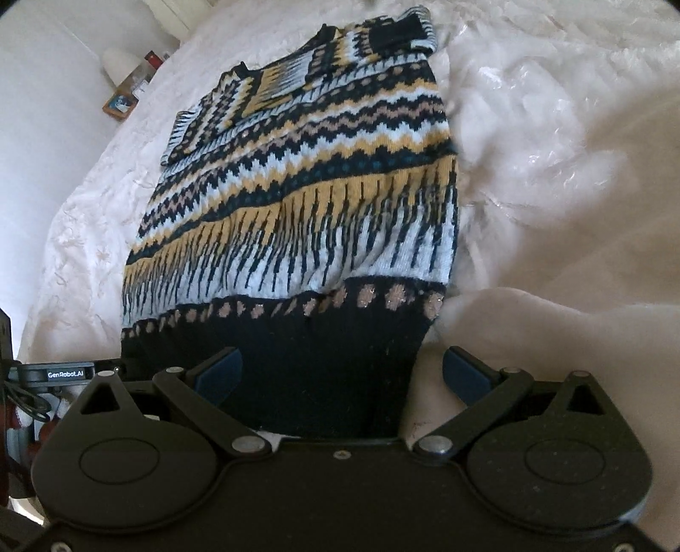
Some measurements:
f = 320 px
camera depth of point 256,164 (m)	0.281
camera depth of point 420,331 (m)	0.157
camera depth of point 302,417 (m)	0.176
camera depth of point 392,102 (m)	0.235
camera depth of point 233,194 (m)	0.282
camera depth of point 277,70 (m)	0.377
